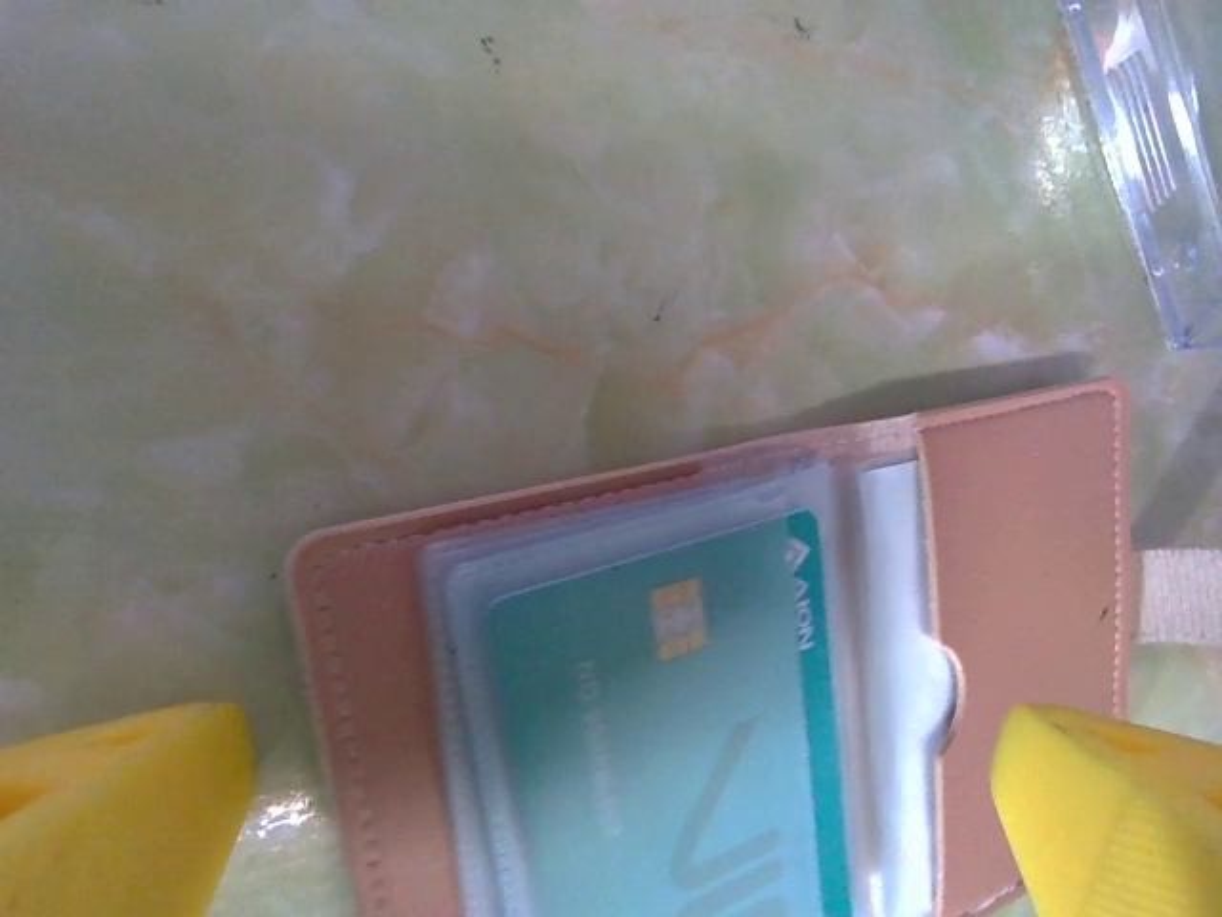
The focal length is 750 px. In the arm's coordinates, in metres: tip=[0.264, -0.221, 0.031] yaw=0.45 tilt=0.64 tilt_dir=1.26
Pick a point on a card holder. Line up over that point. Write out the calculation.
Card holder: at (1024, 476)
Going straight down, the gripper lands at: (585, 667)
Error right in the image ≈ 0.092 m
Error up in the image ≈ 0.023 m
Image right, in the arm's axes = (cos(yaw), sin(yaw)) = (cos(0.45), sin(0.45)) = (0.900, 0.435)
Image up, in the arm's axes = (-sin(yaw), cos(yaw)) = (-0.435, 0.900)
Move = error right · image right + error up · image up = 0.092 · (0.900, 0.435) + 0.023 · (-0.435, 0.900) = (0.073, 0.061) m
New position = tip + move = (0.264, -0.221) + (0.073, 0.061) = (0.337, -0.160) m
Length of the move = √(0.073² + 0.061²) = 0.095 m
Lined up to begin with (within 0.02 m)? 0.095 ≥ 0.02, so no
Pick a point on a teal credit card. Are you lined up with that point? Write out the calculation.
Teal credit card: at (663, 679)
Going straight down, the gripper lands at: (585, 667)
Error right in the image ≈ 0.013 m
Error up in the image ≈ -0.004 m
Image right, in the arm's axes = (cos(yaw), sin(yaw)) = (cos(0.45), sin(0.45)) = (0.900, 0.435)
Image up, in the arm's axes = (-sin(yaw), cos(yaw)) = (-0.435, 0.900)
Move = error right · image right + error up · image up = 0.013 · (0.900, 0.435) + (-0.004) · (-0.435, 0.900) = (0.013, 0.002) m
New position = tip + move = (0.264, -0.221) + (0.013, 0.002) = (0.277, -0.219) m
Length of the move = √(0.013² + 0.002²) = 0.013 m
Lined up (within 0.02 m)? 0.013 < 0.02, so yes
